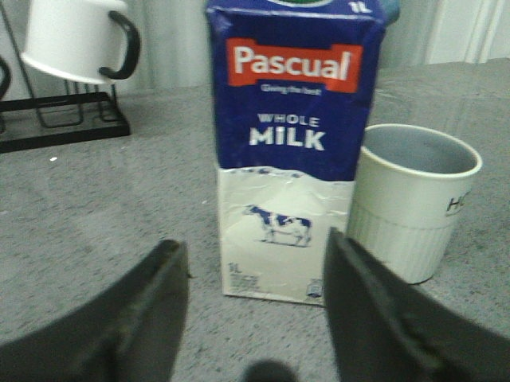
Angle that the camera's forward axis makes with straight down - 58°
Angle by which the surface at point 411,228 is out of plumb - 4°
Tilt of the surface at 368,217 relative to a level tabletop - 84°
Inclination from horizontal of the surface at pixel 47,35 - 79°
